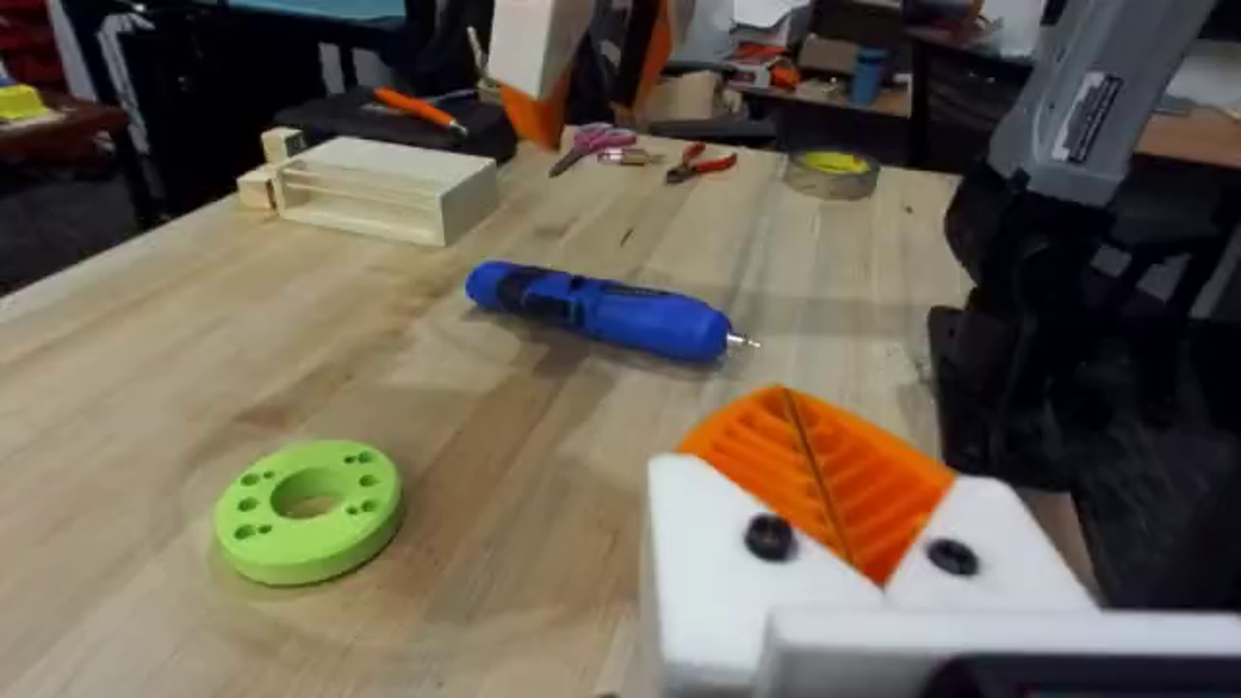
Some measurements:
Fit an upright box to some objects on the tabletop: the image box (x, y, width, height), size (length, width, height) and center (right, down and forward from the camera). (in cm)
1. green plastic ring: [215, 440, 186, 146]; [8.5, 8.0, 2.1]; [-15.5, 8.5, 35.7] cm

